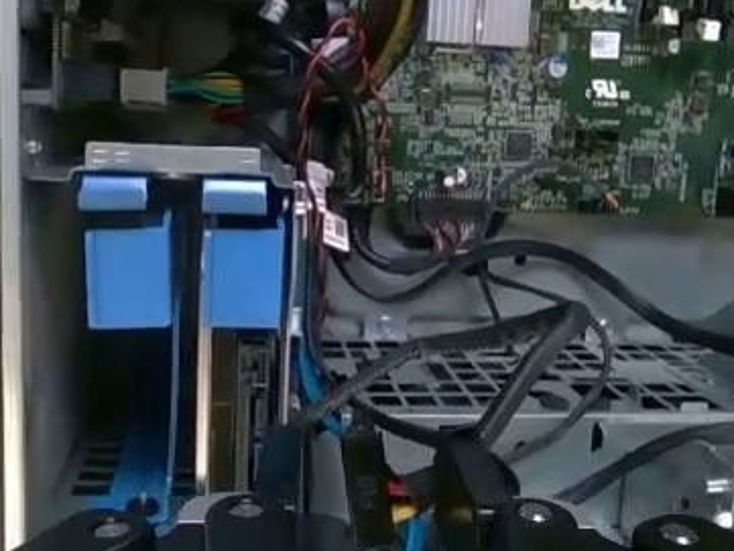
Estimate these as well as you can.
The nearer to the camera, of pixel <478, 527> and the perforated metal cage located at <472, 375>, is pixel <478, 527>.
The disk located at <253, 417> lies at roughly 223 mm from the camera.
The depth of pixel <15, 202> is 185 mm.
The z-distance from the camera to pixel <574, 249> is 385 mm.
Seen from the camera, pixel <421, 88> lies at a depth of 341 mm.
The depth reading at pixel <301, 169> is 278 mm.
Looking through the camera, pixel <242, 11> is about 315 mm away.
